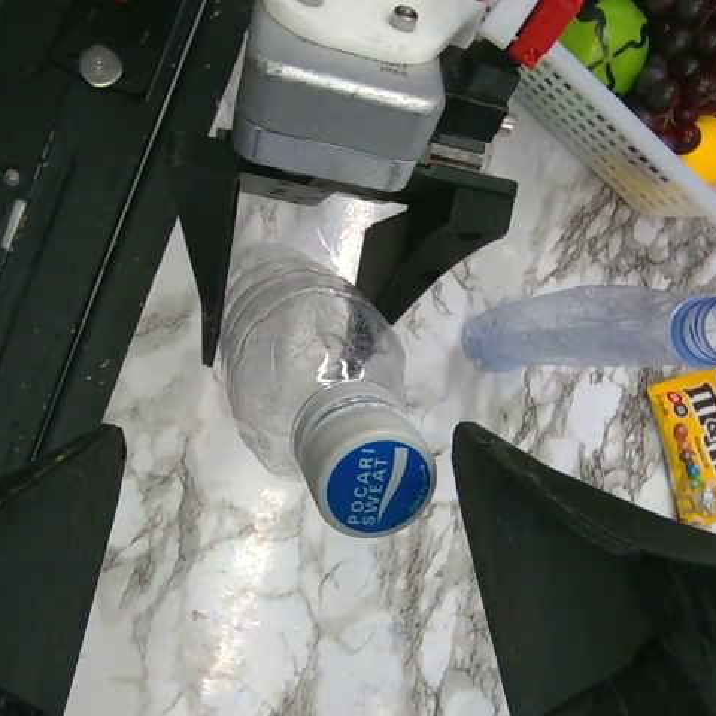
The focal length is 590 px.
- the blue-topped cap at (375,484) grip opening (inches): 1.1
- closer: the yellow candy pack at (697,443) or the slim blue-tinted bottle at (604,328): slim blue-tinted bottle
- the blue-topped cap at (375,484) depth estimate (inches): 5.3
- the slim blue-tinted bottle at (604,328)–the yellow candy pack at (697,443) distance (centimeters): 23.2
